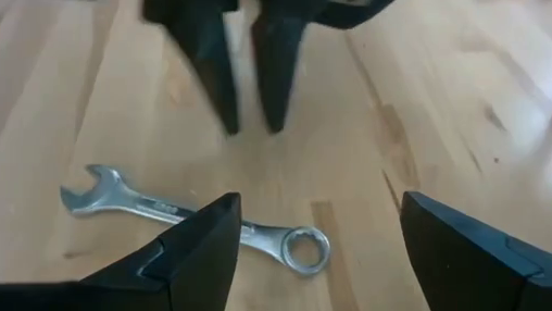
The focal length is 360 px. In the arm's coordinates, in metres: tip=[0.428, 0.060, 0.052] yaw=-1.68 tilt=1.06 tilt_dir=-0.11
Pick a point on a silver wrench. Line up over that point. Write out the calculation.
Silver wrench: at (111, 195)
Going straight down, the gripper lands at: (322, 284)
Gap right in the picture ≈ -0.110 m
Gap up in the picture ≈ 0.043 m
Picture right, in the arm's axes = (cos(yaw), sin(yaw)) = (cos(-1.68), sin(-1.68)) = (-0.109, -0.994)
Picture up, in the arm's axes = (-sin(yaw), cos(yaw)) = (0.994, -0.109)
Move = gap right × picture right + gap up × picture up = -0.110 × (-0.109, -0.994) + 0.043 × (0.994, -0.109) = (0.055, 0.105) m
Target = tip + move = (0.428, 0.060) + (0.055, 0.105) = (0.483, 0.165) m
Length of the move = √(0.055² + 0.105²) = 0.119 m
Already lined up (within 0.02 m)? 0.119 ≥ 0.02, so no
